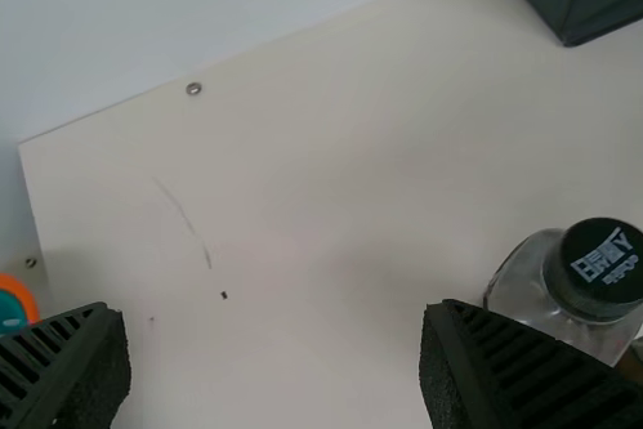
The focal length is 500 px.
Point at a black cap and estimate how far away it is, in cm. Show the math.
Location: (604, 268)
Edges: (571, 311), (636, 228)
Apparent size = √((636 - 571)² + (311 - 228)²) = 105 px
True size ≈ 4.2 cm
Depth = focal length × true size / apparent size = 500 × 4.2 / 105 = 20.0 cm
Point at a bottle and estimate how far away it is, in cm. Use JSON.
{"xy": [581, 284], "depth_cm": 19.2}
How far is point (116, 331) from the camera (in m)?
0.114
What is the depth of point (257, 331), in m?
0.373
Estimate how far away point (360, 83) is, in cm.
44.8
